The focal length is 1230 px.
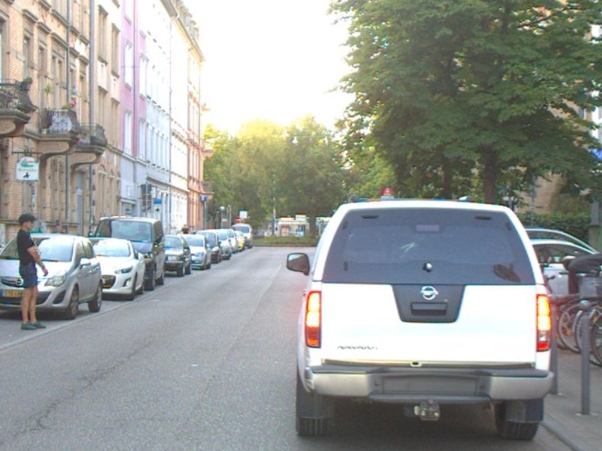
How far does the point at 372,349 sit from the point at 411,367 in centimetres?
30

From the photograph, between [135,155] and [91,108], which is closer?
[91,108]

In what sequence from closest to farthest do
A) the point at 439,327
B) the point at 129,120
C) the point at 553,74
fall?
1. the point at 439,327
2. the point at 553,74
3. the point at 129,120

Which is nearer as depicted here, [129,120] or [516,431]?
[516,431]

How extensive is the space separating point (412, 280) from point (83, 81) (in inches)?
1719

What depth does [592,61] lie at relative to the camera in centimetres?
2832

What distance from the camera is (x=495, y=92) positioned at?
1047 inches

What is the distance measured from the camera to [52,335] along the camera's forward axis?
18.1 meters

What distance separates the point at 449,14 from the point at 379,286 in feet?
61.6

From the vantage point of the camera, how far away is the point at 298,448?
347 inches

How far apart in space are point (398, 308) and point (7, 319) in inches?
541

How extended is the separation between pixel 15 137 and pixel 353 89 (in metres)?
14.9

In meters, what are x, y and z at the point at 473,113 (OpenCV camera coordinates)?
(3.78, -2.34, 27.05)

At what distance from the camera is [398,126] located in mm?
29095

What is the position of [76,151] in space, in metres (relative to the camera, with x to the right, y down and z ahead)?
(-8.65, -2.69, 46.99)

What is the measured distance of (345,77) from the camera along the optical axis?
90.1 ft

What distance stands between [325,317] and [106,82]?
48374 millimetres

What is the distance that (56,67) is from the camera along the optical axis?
45185 mm

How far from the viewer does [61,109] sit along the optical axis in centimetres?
4147

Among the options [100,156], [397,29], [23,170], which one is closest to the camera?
[397,29]

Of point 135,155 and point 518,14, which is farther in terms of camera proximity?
point 135,155

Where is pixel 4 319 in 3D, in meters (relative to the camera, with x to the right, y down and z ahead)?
(-5.16, 1.55, 21.16)

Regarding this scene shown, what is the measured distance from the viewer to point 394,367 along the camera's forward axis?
332 inches
